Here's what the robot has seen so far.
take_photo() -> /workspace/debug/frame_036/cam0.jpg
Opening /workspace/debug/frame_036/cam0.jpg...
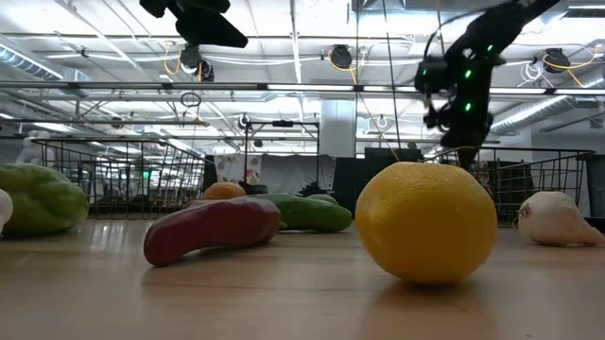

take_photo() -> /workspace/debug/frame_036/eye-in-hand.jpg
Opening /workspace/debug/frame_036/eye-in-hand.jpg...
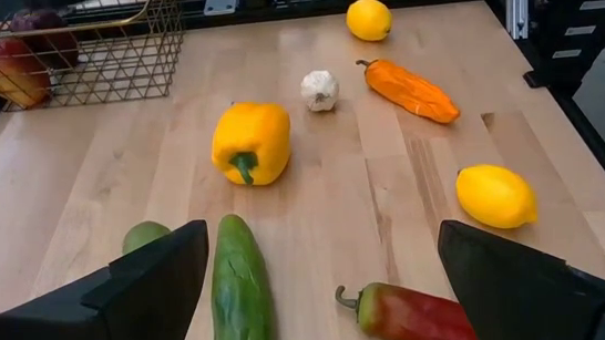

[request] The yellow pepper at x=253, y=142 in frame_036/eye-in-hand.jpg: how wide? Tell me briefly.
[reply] Somewhere near 7.5 cm.
